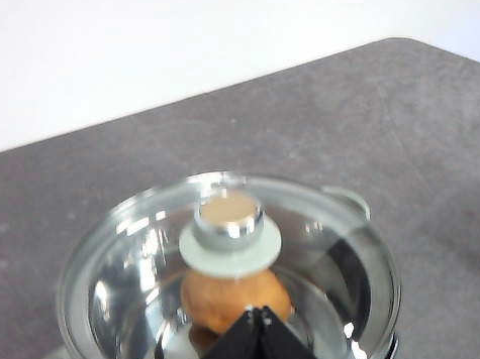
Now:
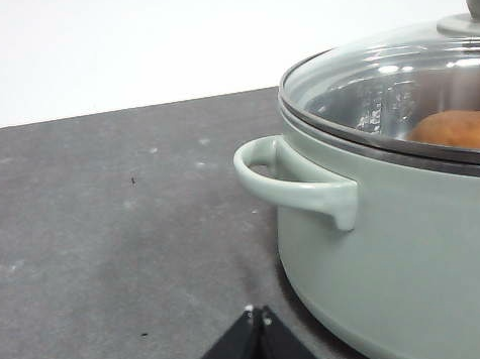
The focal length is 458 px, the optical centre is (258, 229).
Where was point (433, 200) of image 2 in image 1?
out of view
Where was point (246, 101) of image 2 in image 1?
[44, 158]
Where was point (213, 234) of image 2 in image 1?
out of view
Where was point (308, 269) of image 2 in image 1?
out of view
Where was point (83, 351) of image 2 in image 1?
out of view
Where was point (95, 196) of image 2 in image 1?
out of view
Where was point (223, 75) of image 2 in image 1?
[14, 128]
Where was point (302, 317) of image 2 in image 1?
out of view
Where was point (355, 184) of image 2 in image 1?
out of view
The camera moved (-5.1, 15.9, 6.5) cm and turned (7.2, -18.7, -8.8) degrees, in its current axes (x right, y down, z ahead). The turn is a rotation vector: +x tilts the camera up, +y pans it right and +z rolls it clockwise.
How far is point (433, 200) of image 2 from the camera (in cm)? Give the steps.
Match in image 1: out of view, so can't triangulate
Depth: about 17.9 cm
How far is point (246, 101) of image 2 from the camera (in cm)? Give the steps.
Match in image 1: (44, 158)
Lens distortion: small
With the camera's turn undone = (44, 158) rotated by (-7.2, 18.7, 8.8) degrees = (216, 202)
Disparity in y = 202 - 101 = 101 px
Pixels from centre = 202 - 229 = -27 px
Depth = (focal length * move down - pixels from centre * move ahead) / disparity = (458 * 15.9 - (-27) * 6.5) / 101 = (7282.2 - (-175.5)) / 101 = 7457.7 / 101 = 73.8 cm
